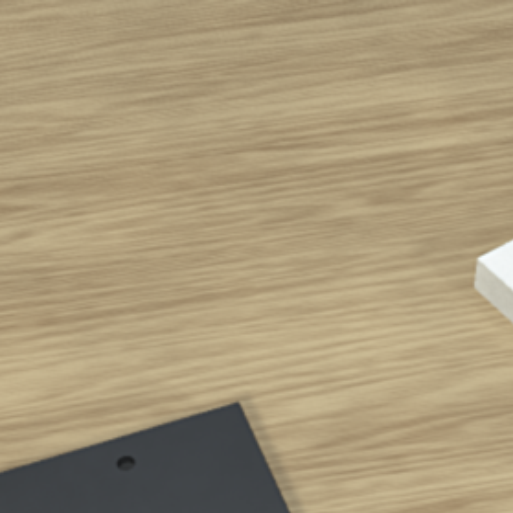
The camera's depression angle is 44 degrees.
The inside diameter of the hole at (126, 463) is 0.005 meters.
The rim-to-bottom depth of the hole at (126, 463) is 0.003 meters.
